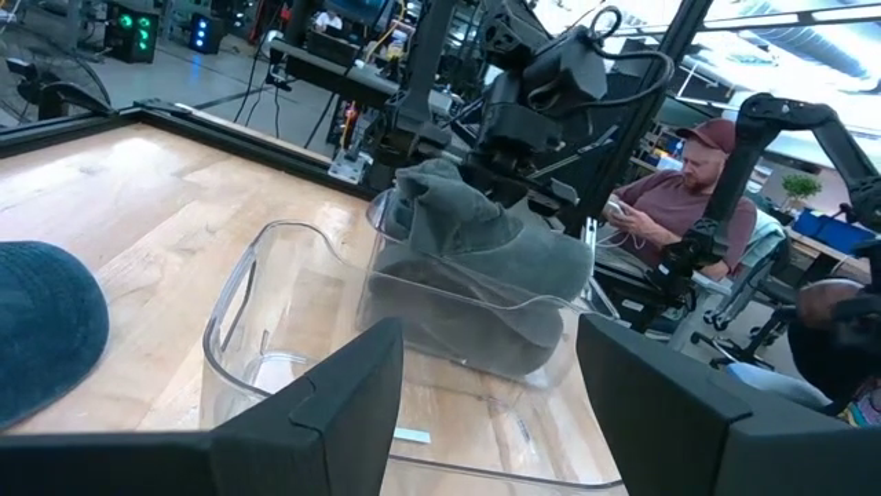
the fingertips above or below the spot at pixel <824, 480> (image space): above
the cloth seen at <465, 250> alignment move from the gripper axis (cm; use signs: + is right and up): 0.6, -6.6
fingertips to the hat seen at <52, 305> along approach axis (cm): 13.7
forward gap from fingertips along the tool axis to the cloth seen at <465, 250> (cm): 24.5
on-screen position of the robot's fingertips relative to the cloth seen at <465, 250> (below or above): below
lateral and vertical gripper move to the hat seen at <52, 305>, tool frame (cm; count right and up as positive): -24.2, -6.3
